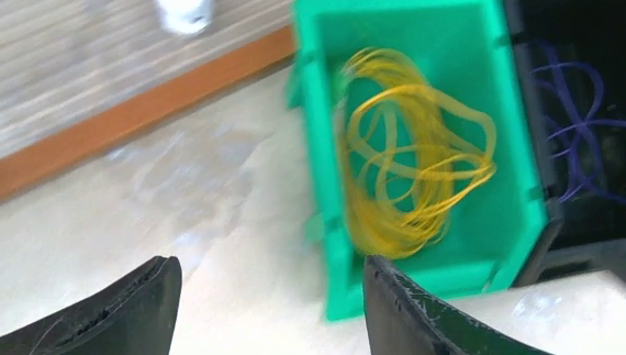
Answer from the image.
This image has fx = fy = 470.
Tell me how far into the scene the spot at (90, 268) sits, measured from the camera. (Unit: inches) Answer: 11.3in
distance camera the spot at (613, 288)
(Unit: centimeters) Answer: 34.9cm
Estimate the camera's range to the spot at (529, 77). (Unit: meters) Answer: 0.273m
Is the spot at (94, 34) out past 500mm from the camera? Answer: no
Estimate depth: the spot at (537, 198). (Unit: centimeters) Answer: 26.2cm
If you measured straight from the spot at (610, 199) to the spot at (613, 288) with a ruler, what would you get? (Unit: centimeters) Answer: 6.5cm
